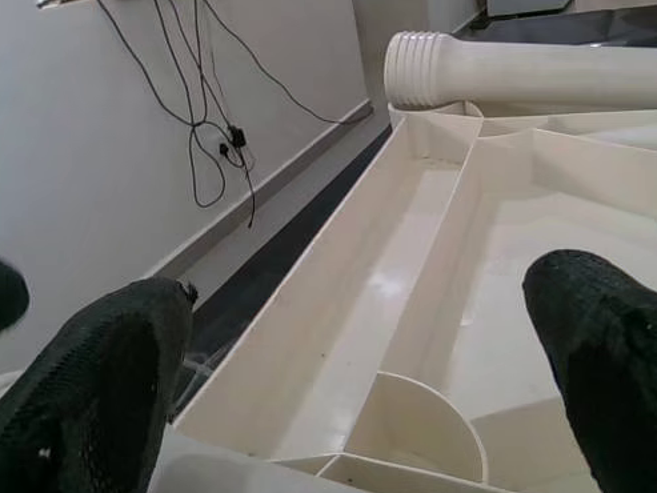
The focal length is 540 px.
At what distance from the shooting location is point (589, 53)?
0.321 meters

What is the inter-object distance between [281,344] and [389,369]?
47 millimetres

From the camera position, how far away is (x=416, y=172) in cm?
31.3

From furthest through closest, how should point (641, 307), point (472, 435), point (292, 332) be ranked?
point (292, 332), point (472, 435), point (641, 307)

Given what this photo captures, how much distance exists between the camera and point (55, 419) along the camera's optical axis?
62 millimetres

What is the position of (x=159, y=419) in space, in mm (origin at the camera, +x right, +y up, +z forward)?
(-27, -27, 85)

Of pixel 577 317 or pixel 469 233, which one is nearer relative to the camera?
pixel 577 317

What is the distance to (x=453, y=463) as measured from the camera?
0.143 metres

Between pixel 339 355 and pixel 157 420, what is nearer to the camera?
pixel 157 420

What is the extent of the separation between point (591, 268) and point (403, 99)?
0.283 meters

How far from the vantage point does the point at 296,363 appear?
0.668ft

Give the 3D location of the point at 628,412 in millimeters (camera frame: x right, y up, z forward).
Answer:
(40, -22, 74)

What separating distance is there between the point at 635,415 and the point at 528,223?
18.8 cm

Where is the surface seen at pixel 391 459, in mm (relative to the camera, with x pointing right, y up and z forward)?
(18, -61, 157)

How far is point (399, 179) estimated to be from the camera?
11.99 inches

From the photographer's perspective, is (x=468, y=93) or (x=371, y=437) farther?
(x=468, y=93)

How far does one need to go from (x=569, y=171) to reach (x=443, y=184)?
2.51 inches

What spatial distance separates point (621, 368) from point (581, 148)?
0.703ft

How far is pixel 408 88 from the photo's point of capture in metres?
0.350

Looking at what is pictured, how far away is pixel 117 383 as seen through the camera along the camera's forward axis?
7.3 cm

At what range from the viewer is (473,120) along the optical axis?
314 mm

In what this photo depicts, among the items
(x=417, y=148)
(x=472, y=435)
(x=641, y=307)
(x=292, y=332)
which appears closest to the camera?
(x=641, y=307)
